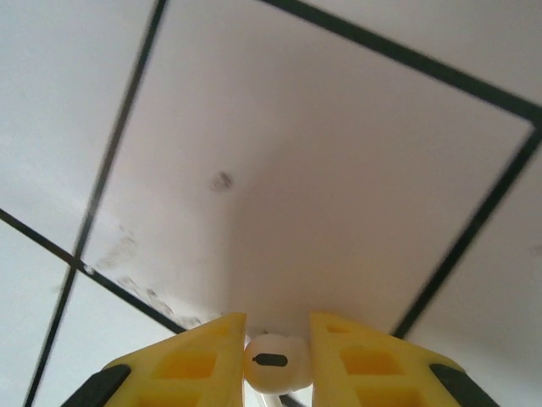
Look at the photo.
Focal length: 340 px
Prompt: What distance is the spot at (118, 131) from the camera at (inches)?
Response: 4.0

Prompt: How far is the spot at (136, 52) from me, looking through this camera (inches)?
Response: 3.8

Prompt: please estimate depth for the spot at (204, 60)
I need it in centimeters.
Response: 9.1

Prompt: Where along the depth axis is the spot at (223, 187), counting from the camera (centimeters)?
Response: 9.6

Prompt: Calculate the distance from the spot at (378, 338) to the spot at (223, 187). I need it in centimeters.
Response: 5.5

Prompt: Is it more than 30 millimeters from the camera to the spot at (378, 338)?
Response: Yes

